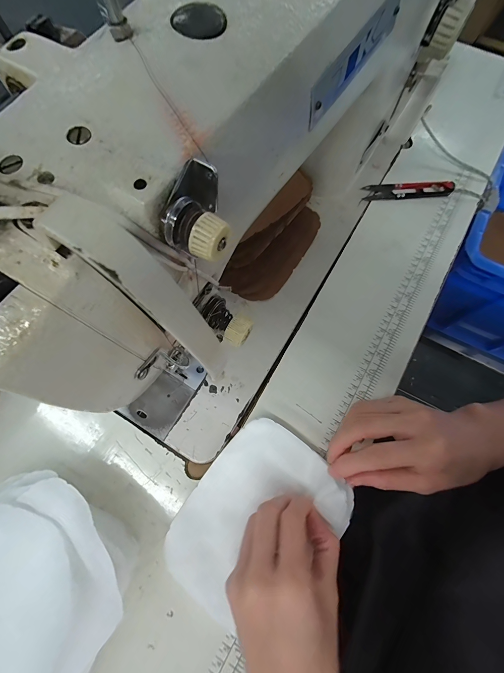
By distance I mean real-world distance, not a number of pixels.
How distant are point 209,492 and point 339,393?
0.488ft

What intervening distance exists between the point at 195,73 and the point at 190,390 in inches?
9.30

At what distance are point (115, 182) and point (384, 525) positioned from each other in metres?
0.355

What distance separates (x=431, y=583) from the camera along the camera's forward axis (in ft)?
0.813

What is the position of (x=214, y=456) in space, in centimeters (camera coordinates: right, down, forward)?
(-3.5, 11.1, 26.9)

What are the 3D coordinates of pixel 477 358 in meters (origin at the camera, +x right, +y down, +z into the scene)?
(0.431, 0.043, 0.556)

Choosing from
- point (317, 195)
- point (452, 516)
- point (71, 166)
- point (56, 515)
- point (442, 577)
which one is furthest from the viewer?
point (317, 195)

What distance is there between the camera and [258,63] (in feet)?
0.366

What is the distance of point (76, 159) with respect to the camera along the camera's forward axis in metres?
0.091

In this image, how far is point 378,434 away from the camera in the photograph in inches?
8.71

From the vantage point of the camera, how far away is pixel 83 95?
3.92 inches

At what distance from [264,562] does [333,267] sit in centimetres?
27.9

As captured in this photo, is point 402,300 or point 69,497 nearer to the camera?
point 69,497

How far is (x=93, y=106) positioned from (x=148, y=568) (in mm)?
309

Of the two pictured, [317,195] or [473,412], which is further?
[317,195]

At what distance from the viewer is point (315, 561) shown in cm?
20.4

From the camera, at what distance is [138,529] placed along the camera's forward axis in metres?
0.249

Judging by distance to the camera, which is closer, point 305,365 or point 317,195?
point 305,365

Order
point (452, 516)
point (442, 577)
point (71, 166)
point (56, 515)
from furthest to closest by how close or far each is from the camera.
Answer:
1. point (452, 516)
2. point (442, 577)
3. point (56, 515)
4. point (71, 166)

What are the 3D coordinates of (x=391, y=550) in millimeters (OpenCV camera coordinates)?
(132, 203, 275)

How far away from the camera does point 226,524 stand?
236 mm

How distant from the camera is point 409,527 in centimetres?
28.2
